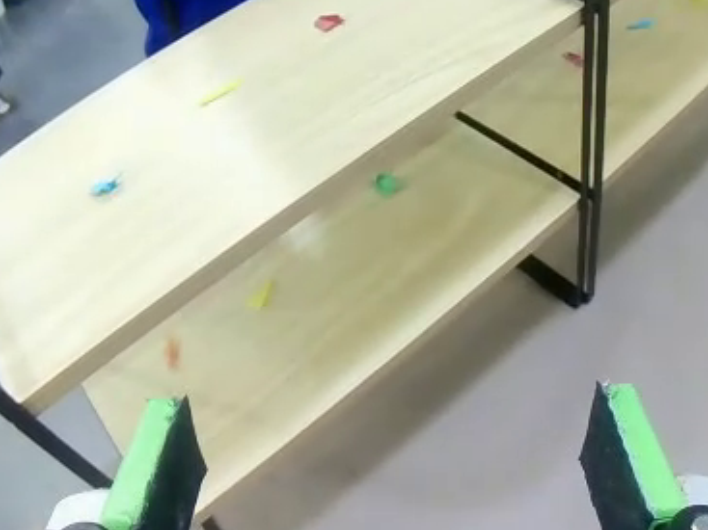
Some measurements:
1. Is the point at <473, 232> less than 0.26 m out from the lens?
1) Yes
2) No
2
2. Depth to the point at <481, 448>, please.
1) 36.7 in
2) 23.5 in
2
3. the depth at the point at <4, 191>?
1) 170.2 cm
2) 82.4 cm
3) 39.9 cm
3
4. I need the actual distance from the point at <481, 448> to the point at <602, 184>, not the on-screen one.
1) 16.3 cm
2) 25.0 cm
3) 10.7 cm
2
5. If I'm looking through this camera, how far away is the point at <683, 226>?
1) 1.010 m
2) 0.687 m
2
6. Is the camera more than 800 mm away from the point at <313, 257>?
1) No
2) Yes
1
